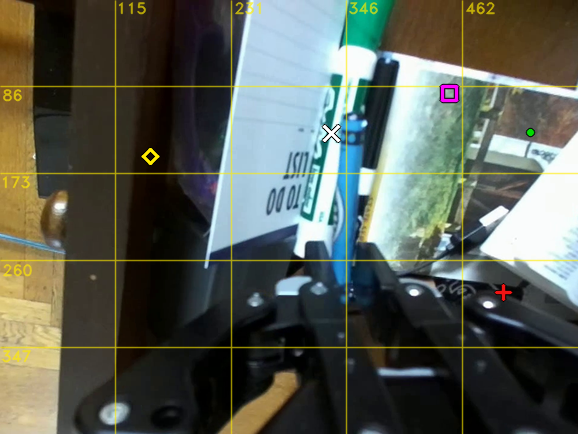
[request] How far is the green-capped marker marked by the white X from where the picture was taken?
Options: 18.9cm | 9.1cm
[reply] 18.9cm
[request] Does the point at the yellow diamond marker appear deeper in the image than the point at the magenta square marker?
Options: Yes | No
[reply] No
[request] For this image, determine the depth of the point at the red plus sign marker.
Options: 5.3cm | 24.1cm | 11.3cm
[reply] 24.1cm
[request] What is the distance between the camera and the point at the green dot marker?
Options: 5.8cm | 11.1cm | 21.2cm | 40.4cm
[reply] 21.2cm
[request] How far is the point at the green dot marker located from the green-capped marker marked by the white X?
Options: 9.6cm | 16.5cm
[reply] 9.6cm
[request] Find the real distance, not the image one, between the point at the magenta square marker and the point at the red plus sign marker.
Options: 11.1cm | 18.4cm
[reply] 11.1cm
